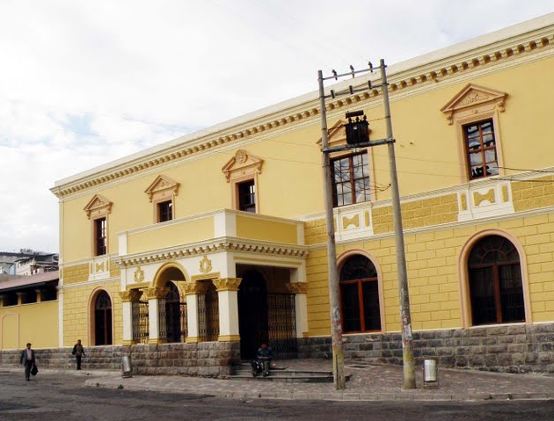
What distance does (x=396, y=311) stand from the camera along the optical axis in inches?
788

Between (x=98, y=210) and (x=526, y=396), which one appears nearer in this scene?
(x=526, y=396)

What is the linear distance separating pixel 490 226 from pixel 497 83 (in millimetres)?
4224

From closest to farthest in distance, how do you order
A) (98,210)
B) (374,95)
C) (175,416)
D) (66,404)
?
(175,416)
(66,404)
(374,95)
(98,210)

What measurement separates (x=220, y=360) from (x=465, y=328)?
24.4 ft

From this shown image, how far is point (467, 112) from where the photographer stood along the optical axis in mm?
19512

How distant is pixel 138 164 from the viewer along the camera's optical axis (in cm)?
2862

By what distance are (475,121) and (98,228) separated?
1875cm

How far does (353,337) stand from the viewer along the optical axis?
67.8 feet

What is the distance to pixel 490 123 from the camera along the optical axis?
19288 mm

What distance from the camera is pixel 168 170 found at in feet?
90.7

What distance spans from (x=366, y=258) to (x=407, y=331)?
6138 mm

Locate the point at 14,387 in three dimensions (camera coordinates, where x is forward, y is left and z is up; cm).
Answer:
(1950, 812, -547)

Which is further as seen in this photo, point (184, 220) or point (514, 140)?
point (184, 220)

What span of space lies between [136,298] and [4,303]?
14.0 metres

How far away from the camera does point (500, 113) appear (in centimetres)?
1891

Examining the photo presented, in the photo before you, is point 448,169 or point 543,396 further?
point 448,169

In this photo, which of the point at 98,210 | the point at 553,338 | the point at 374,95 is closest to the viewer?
the point at 553,338

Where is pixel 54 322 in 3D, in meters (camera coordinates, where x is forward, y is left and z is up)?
(30.92, 10.89, -5.46)

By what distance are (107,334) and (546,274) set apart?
19248mm

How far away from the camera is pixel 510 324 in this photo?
58.4 ft

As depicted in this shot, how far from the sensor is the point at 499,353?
17739mm

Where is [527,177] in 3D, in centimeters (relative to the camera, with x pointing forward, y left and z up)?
(1815, -703, 90)
